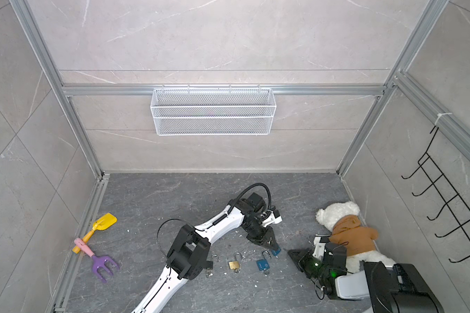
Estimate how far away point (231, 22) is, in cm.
78.2
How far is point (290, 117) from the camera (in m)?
1.047
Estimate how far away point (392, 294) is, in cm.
47.6
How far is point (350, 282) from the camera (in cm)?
63.0
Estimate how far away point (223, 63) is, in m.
0.879
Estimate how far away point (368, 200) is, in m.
1.094
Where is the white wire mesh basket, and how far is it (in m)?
(170, 115), 0.955 m
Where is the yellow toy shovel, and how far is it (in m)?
(109, 220), 1.060 m
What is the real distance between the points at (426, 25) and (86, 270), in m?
1.372
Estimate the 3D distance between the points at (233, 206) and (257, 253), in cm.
25.8
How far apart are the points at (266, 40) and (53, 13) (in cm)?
65.5
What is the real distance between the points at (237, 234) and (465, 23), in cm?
90.1
